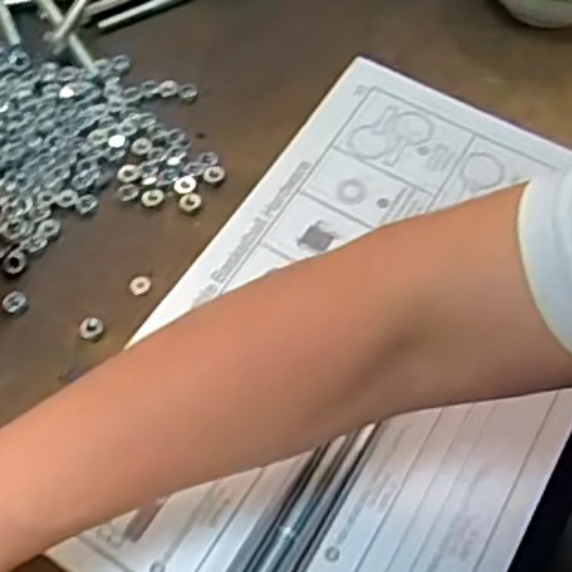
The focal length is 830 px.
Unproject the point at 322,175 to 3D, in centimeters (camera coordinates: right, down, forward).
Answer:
(2.3, -7.2, 53.8)

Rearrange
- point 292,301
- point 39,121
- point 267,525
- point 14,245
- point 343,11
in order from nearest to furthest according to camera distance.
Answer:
point 292,301 → point 267,525 → point 14,245 → point 39,121 → point 343,11

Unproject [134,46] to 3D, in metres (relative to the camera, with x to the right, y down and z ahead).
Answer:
(-0.115, -0.182, 0.619)

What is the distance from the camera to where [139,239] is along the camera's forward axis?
1.752 ft

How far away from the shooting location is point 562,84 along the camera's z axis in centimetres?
64.9

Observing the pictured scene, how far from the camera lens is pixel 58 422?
0.304 metres

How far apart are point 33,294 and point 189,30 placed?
0.255 metres

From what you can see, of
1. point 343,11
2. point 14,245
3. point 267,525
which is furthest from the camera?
point 343,11

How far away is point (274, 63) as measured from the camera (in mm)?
638

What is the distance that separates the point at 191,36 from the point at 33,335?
27.6cm

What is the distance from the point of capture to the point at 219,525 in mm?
416

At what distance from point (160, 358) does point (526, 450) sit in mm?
220

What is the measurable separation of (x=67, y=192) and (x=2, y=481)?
27.9cm

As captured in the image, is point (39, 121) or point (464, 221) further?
point (39, 121)

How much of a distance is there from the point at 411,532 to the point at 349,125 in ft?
0.880

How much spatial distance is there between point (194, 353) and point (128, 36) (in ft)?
1.289

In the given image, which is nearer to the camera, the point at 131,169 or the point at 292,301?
the point at 292,301

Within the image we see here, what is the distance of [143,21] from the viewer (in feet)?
2.097

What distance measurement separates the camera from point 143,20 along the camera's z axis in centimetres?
64.1

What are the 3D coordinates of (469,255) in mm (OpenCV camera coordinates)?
(65, -11, 303)

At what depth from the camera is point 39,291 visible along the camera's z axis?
0.504 meters

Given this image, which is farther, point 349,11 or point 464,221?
point 349,11

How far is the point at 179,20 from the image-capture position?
640 millimetres
